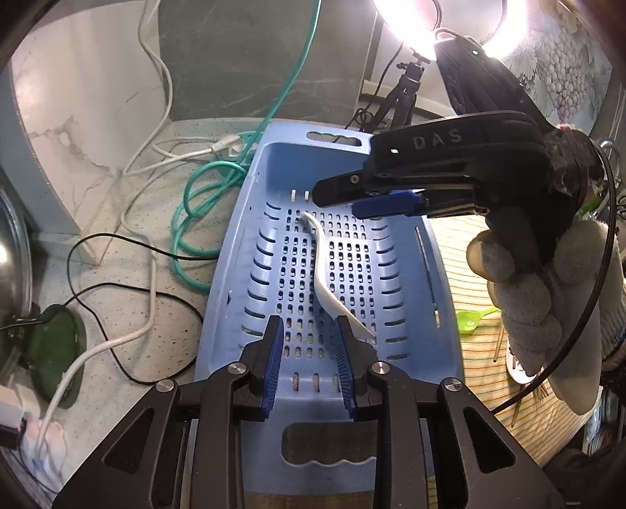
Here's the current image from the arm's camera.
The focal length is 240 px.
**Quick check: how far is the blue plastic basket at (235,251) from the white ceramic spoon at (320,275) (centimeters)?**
9

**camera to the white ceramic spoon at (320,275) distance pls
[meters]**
0.24

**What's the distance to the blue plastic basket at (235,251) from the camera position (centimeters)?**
18

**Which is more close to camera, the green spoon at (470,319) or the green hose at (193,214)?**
green spoon

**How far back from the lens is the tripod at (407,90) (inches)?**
10

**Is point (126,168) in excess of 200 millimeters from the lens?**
yes

